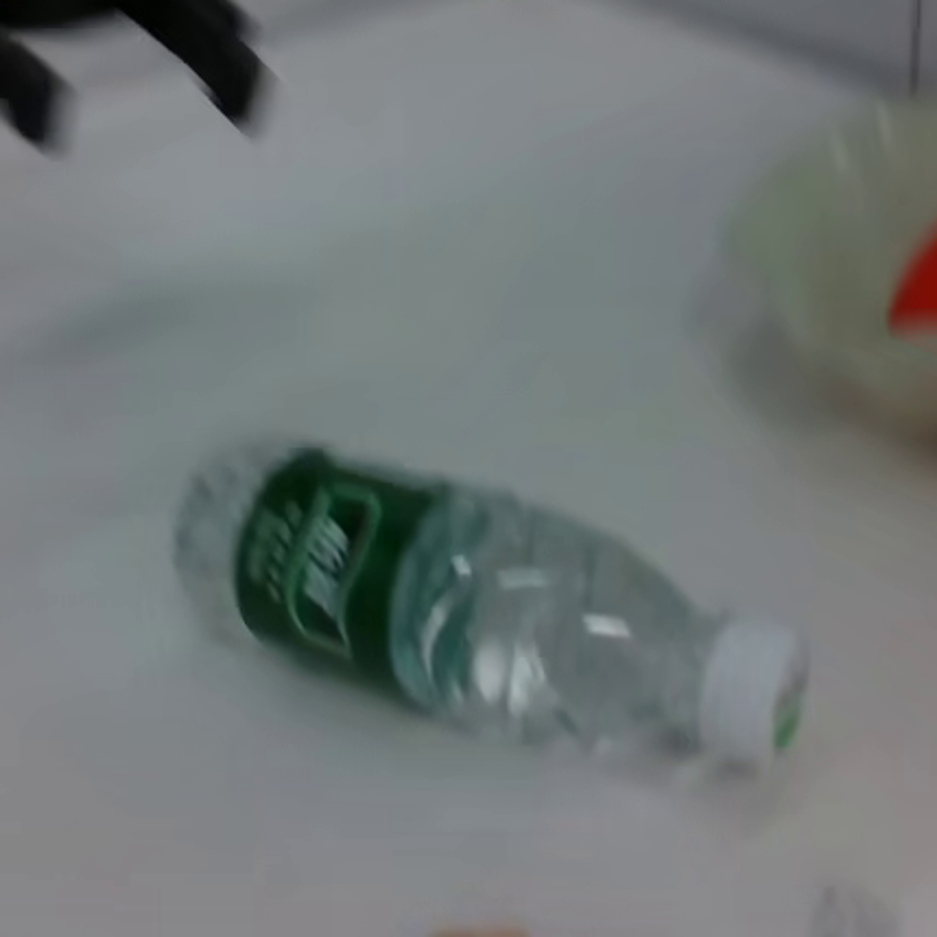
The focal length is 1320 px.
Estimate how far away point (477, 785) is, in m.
0.353
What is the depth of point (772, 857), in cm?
32.1
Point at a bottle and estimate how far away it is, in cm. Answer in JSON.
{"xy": [464, 599], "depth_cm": 34.3}
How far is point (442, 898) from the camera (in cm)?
32.5
